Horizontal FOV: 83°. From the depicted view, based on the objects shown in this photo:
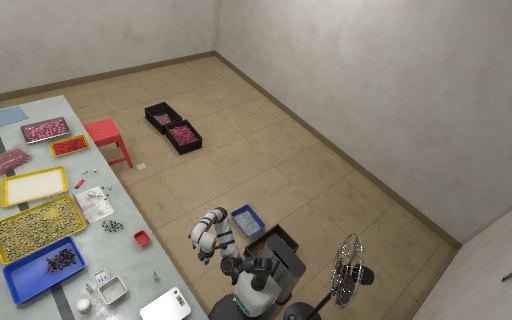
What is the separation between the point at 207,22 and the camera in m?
4.642

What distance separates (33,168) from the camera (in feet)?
6.672

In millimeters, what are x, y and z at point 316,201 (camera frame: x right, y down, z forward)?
(671, 460, 3242)

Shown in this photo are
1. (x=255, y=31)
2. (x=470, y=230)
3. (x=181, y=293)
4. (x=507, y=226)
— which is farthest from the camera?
(x=255, y=31)

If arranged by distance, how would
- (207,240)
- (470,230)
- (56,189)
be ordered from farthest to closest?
(470,230) > (56,189) > (207,240)

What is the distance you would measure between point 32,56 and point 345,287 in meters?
4.059

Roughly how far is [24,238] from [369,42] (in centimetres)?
326.5

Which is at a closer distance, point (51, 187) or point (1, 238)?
point (1, 238)

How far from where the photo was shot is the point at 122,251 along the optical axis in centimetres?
174.0

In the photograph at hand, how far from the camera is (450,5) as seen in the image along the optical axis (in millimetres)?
2375

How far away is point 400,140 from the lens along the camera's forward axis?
3132 millimetres

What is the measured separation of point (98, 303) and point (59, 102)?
1836 millimetres

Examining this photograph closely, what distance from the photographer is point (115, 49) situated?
3.974 metres

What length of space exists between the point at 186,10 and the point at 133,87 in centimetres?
137.7

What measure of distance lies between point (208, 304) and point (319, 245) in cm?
117.7

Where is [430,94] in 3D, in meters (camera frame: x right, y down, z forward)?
(1.634, -0.613, 2.738)

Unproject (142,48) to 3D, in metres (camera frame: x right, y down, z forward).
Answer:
(-1.636, -1.607, 4.214)

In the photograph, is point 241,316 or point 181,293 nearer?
point 181,293

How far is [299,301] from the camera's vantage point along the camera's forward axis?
8.054 feet

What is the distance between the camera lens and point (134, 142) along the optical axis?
3.389 meters

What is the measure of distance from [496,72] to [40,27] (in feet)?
14.760

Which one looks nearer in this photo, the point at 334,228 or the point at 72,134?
the point at 72,134

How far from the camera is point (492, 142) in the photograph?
250.9 cm
